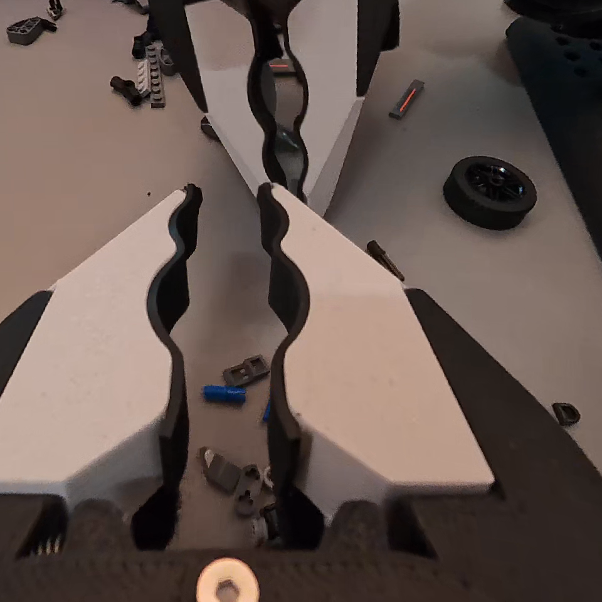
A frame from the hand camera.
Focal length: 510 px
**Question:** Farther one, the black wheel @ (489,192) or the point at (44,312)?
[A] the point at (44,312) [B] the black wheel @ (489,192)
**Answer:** B

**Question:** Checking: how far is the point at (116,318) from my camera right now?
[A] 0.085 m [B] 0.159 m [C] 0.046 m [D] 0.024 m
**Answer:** A

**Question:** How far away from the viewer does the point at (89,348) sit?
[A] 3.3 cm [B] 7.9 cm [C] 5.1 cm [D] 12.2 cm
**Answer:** B

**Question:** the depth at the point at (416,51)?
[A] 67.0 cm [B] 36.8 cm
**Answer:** B

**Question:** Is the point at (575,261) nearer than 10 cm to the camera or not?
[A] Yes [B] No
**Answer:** B

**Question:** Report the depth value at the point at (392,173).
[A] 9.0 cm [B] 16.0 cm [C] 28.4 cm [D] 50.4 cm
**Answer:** C

